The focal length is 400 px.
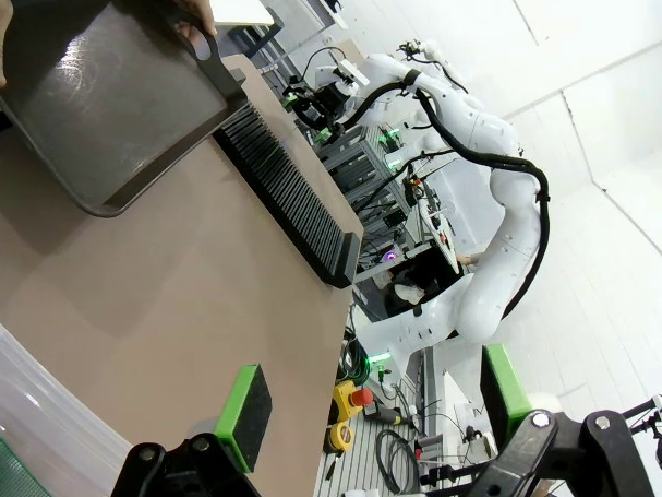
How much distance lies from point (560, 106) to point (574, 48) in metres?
0.66

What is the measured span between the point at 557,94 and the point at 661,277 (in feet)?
6.91

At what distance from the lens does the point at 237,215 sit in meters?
0.63

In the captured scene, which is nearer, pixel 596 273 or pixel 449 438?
pixel 449 438

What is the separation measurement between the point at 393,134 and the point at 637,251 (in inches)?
100.85

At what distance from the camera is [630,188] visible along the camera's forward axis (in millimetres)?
3453

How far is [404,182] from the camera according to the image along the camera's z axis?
2.63 m

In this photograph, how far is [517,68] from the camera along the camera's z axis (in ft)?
11.09

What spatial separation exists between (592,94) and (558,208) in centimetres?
137.2

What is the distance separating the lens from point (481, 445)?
1.17 m

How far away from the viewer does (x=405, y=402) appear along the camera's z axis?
1168mm

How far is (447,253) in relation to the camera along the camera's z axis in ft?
8.56

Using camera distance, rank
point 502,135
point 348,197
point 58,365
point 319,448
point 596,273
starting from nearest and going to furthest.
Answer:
1. point 58,365
2. point 319,448
3. point 502,135
4. point 348,197
5. point 596,273

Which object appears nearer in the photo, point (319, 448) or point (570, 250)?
point (319, 448)

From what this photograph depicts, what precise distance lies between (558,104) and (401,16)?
1.86 meters

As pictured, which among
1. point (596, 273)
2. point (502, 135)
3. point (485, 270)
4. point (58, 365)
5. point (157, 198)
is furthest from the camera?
point (596, 273)

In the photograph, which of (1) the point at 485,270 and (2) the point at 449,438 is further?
(2) the point at 449,438

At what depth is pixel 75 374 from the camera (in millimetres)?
295

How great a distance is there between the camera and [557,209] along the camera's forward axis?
4032mm

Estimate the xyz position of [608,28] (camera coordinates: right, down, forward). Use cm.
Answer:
(277.3, -221.3, 282.8)

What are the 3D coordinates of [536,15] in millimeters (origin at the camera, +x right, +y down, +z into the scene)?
(1979, -2258, 3008)

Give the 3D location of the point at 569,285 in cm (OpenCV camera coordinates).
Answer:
(224.3, 34.5, 324.5)

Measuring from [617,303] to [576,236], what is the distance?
1029mm
